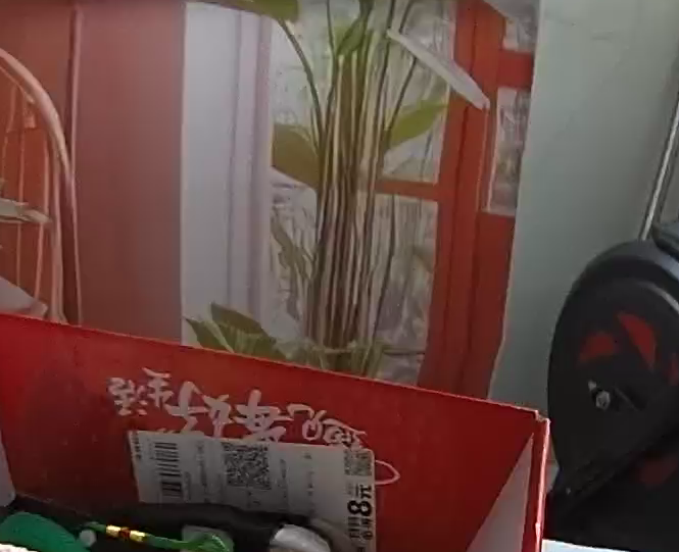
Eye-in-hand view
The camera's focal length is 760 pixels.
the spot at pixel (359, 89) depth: 79.3 cm
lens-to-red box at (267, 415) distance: 35.6 cm
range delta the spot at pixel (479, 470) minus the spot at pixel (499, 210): -54.9 cm
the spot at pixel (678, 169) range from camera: 126.6 cm
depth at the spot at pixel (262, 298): 84.0 cm
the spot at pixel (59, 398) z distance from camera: 38.9 cm
